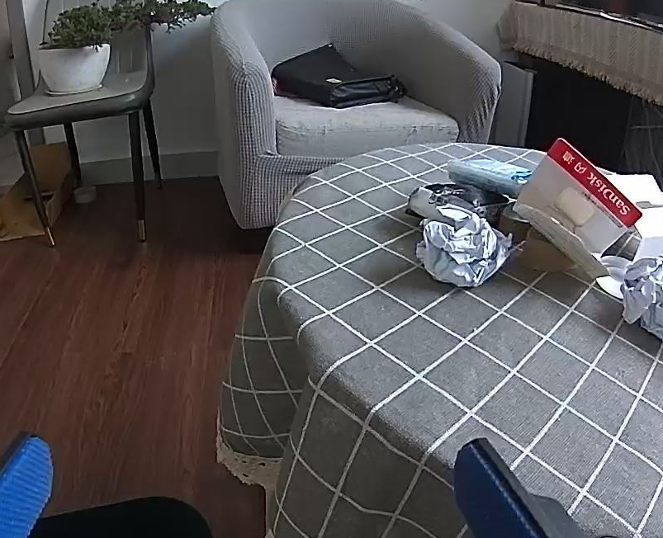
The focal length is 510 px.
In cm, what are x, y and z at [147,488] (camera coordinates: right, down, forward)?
(-28.6, 35.2, 71.9)

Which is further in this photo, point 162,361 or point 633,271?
point 162,361

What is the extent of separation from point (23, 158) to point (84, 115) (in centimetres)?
25.0

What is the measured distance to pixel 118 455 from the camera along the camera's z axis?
0.77 m

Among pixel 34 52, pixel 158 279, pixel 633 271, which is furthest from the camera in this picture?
pixel 34 52

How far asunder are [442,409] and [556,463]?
59mm

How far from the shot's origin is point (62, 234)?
4.698 ft

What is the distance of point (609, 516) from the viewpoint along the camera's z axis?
169 mm

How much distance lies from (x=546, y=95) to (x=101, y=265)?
150.6cm

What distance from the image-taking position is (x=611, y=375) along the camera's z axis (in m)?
0.24

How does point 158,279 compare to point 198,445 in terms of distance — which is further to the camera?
point 158,279

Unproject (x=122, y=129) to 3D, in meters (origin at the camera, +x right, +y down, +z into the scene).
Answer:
(-0.743, -0.521, 1.687)

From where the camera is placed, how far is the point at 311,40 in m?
1.51

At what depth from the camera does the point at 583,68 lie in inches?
51.13

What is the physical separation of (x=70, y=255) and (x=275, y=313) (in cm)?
123.8

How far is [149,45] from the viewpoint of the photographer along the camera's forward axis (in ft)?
4.67

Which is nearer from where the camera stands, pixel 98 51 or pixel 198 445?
pixel 198 445

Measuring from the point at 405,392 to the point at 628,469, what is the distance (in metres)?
0.12

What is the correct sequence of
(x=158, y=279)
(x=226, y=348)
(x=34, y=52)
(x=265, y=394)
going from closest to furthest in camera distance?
(x=265, y=394) → (x=226, y=348) → (x=158, y=279) → (x=34, y=52)

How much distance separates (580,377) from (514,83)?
162.6cm

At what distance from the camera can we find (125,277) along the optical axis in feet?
4.03

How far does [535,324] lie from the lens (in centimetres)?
28.0

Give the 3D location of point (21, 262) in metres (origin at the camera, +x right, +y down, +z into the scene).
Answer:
(-0.893, -0.028, 1.280)
